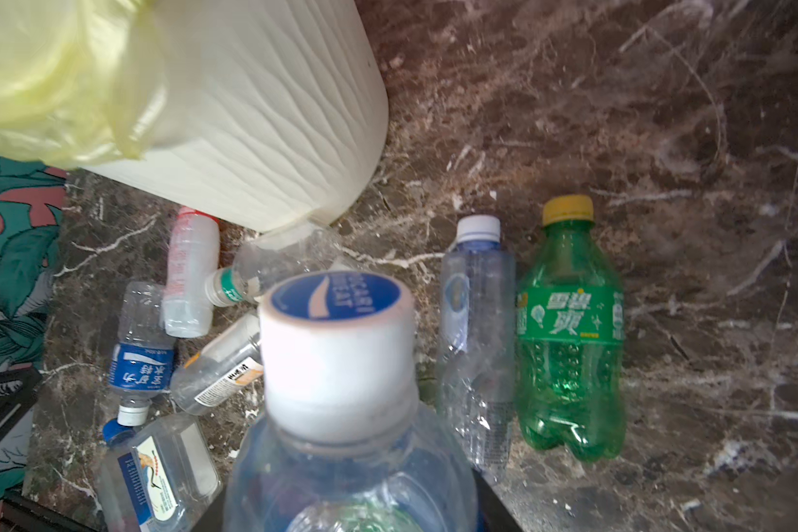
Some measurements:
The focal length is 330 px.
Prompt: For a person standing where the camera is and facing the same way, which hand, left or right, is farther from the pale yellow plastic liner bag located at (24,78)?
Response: right

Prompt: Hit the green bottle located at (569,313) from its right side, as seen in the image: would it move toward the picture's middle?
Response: yes

